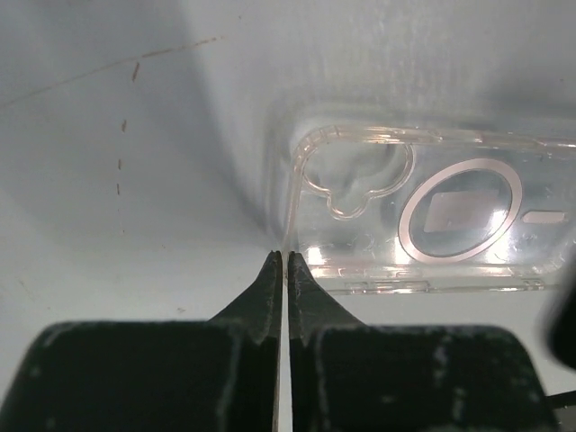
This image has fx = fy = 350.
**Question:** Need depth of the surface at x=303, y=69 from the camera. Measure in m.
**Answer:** I'd estimate 0.117 meters.

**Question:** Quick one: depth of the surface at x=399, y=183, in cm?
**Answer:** Approximately 14.2 centimeters.

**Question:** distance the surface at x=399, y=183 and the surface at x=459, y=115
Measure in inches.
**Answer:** Best guess: 1.3 inches.

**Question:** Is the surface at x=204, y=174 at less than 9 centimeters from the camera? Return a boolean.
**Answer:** false

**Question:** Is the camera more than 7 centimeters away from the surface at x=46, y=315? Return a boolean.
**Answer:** true

